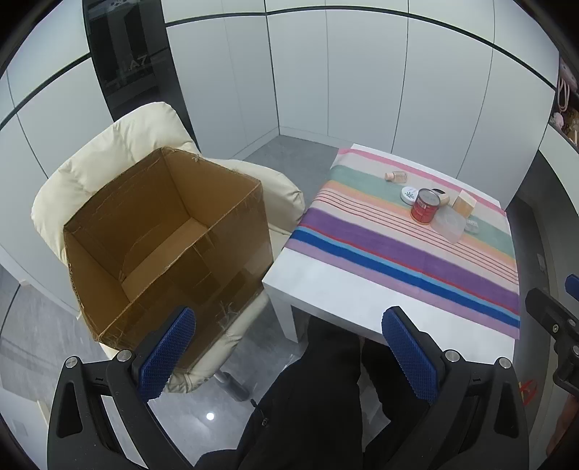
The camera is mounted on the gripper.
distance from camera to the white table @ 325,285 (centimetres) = 36.2
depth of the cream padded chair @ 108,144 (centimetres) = 39.5
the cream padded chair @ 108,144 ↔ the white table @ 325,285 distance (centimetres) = 62.8
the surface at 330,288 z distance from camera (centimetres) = 35.8
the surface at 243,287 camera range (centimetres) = 34.6
